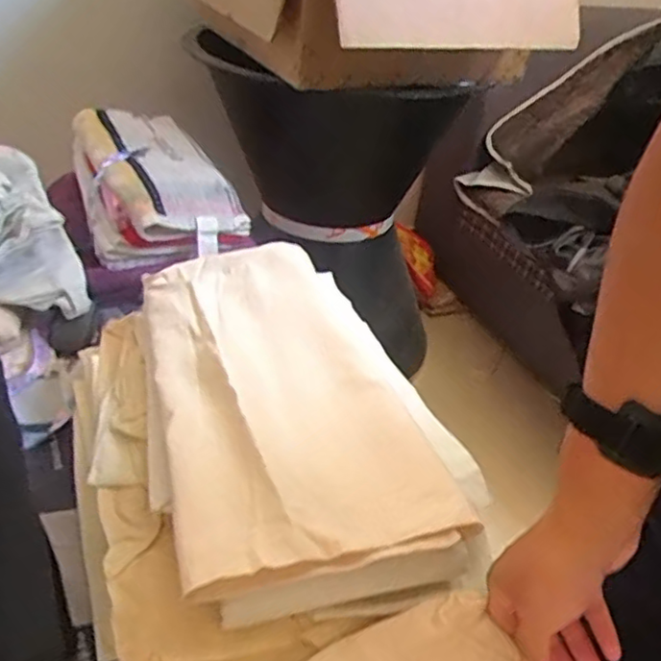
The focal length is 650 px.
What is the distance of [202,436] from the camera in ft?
1.766

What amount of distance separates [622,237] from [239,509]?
315 millimetres

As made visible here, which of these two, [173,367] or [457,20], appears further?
[457,20]

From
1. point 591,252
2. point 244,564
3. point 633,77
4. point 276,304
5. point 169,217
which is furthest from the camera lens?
point 633,77

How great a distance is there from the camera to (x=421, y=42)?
0.933m

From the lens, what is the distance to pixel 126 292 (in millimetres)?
844

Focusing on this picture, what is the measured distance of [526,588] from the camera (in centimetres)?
40.2

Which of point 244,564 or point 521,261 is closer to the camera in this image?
point 244,564

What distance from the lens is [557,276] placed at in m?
1.320

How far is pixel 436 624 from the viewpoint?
0.466 m

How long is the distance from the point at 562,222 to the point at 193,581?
1.262 meters

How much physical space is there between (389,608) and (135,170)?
632mm

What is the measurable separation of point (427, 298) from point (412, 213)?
0.283m

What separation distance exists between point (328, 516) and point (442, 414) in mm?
1234

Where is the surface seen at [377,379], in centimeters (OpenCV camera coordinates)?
(4.4, 4.6, 61.7)

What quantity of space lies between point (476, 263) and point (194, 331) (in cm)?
140.3

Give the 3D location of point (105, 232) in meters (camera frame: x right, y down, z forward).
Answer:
(-0.312, -0.136, 0.897)

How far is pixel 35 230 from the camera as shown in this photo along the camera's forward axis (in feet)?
2.427

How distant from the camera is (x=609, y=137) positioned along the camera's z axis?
5.186ft

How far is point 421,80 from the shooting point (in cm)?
107.7

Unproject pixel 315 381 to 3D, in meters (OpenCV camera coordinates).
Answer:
(-0.014, 0.049, 0.614)

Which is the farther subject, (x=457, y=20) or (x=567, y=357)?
(x=567, y=357)

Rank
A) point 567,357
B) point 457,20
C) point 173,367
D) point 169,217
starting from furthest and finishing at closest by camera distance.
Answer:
point 567,357
point 457,20
point 169,217
point 173,367
